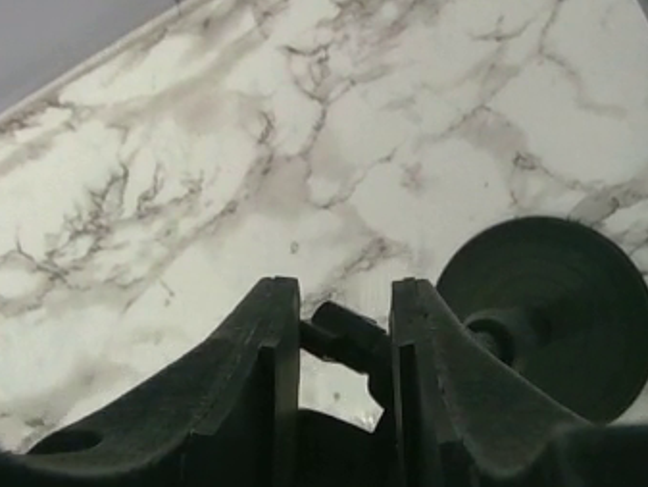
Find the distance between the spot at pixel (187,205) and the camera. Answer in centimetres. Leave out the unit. 46.3
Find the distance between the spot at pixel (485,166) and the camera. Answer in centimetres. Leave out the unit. 39.1
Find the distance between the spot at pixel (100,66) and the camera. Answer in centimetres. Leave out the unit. 49.9
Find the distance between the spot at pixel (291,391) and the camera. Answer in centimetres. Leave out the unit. 13.0
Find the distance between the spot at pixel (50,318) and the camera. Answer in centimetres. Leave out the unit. 49.7
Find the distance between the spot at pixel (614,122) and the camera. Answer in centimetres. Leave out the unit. 36.6
